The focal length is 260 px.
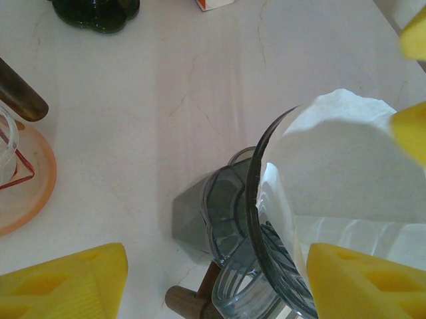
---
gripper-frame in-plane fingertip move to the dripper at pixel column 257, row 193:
right by 16 mm, up by 15 mm
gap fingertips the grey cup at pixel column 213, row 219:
81 mm
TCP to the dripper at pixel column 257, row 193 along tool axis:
19 mm
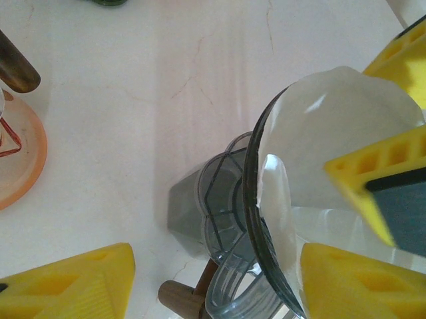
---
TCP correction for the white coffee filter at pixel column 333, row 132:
right by 55 mm, up by 30 mm
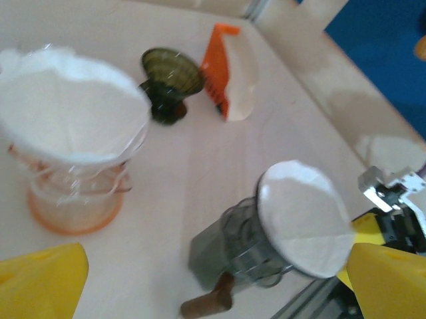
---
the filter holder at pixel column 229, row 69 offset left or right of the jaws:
right by 25 mm
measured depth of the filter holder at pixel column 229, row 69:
460 mm
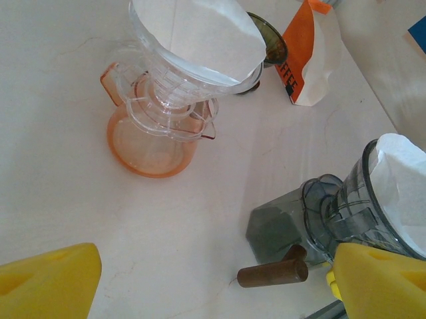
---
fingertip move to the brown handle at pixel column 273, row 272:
right by 53 mm, down by 126 mm, forward by 102 mm
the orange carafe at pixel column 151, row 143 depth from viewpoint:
311 mm
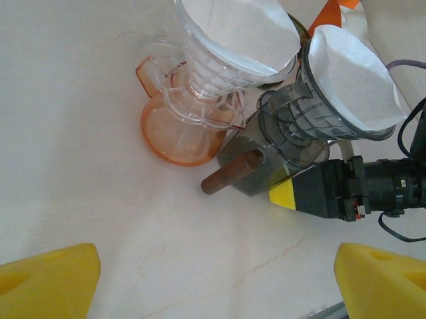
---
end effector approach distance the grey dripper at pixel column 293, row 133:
163 mm
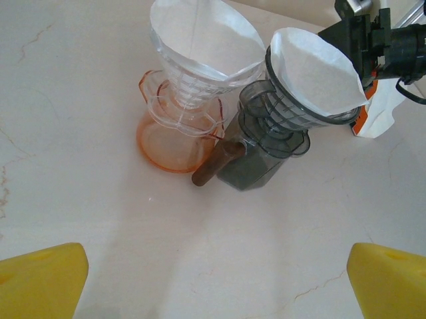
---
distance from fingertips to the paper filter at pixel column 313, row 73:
213 mm
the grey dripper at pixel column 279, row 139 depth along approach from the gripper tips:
189 mm
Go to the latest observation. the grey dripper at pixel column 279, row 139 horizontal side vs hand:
right
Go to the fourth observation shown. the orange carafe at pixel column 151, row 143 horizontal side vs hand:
left
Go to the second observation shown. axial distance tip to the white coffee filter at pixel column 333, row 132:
47 mm
